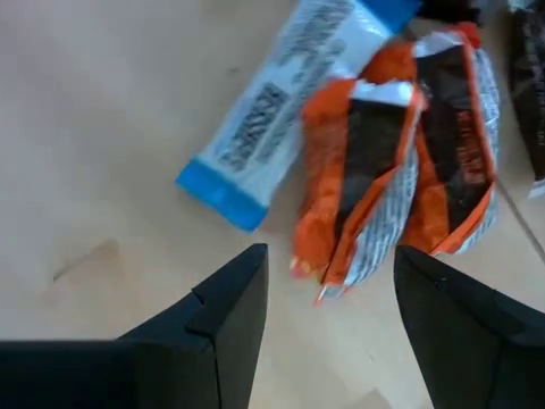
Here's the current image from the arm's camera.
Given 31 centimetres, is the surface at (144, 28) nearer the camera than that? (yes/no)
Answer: Yes.
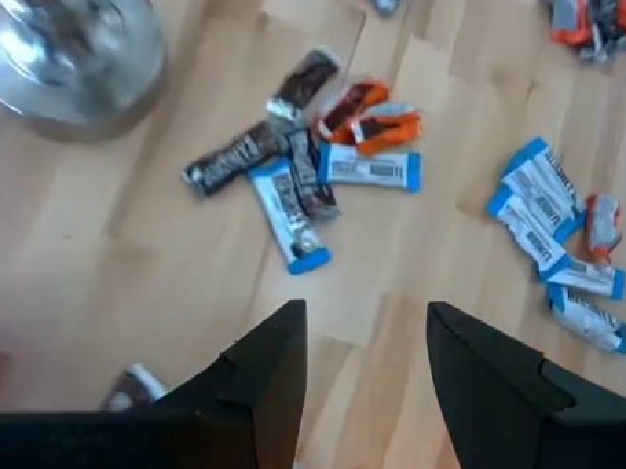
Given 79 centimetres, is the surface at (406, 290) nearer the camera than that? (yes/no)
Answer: Yes.
